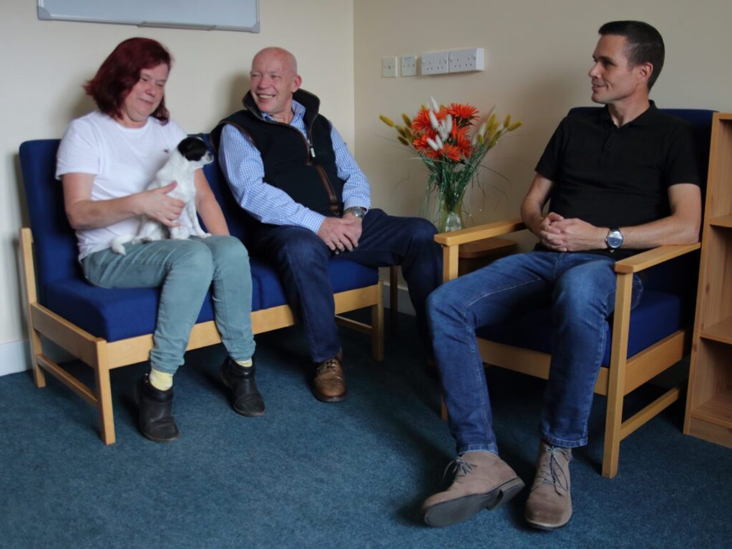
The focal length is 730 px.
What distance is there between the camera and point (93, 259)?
2.28 meters

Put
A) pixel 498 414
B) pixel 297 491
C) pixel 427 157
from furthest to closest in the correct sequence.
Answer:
pixel 427 157 → pixel 498 414 → pixel 297 491

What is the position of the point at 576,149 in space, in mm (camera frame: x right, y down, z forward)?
(651, -387, 2251)

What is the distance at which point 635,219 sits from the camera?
212 cm

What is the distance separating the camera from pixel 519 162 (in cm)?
288

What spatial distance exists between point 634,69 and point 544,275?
656mm

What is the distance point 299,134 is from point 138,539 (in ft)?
5.16

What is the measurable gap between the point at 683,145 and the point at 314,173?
1.28 metres

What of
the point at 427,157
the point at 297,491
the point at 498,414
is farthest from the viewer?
the point at 427,157

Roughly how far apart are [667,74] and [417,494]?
157cm

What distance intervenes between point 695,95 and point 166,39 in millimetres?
1947

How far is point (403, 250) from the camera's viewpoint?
2.63 m

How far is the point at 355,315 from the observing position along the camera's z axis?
3.39 meters

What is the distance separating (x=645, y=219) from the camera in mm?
2118

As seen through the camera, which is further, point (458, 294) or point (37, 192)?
point (37, 192)

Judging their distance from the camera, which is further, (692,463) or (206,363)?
(206,363)

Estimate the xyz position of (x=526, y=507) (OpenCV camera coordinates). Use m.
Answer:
(0.38, 0.55, 1.73)

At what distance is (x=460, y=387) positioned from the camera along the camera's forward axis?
6.16ft

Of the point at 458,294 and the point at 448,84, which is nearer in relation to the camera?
the point at 458,294

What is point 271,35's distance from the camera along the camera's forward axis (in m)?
3.18

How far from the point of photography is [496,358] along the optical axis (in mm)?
2111

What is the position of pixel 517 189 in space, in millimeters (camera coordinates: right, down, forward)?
(601, -338, 2899)

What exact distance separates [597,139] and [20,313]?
2.15 m
